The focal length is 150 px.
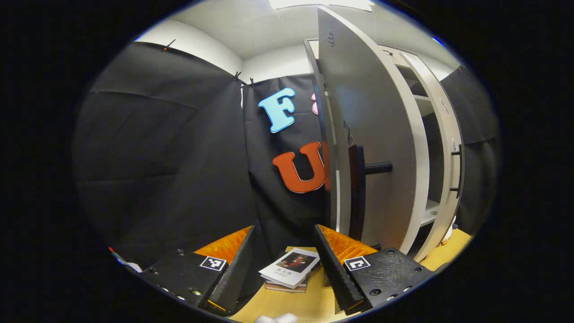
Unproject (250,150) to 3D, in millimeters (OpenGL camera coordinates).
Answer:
(-226, 92, -891)

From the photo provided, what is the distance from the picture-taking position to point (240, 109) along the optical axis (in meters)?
0.858

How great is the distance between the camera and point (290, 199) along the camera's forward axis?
889 mm

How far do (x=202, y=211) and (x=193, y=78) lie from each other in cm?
76.4

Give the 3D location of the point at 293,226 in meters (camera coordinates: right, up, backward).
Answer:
(0.047, -0.491, -0.894)

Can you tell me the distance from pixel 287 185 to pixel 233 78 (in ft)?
3.029

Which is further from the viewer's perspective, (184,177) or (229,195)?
(229,195)

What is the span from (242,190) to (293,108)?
0.655 meters

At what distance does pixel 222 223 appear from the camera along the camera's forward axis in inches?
25.24

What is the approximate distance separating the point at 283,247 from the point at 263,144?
33.99 inches

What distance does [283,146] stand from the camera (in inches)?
34.66

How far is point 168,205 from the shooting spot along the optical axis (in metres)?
0.419

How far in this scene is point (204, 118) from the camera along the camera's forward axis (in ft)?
1.980

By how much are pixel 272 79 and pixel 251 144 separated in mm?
582

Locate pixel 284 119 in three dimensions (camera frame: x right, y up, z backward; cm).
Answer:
(-1.3, 31.9, -86.4)

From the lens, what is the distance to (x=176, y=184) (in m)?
0.467

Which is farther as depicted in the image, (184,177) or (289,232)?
(289,232)

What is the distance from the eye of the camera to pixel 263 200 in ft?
2.981

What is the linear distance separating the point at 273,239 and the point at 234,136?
0.851m

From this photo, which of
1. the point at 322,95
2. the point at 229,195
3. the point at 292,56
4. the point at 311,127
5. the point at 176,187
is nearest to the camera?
the point at 322,95

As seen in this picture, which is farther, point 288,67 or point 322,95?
point 288,67

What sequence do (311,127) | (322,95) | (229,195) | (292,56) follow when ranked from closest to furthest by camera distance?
1. (322,95)
2. (229,195)
3. (311,127)
4. (292,56)

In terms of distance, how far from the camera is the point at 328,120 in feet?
0.991
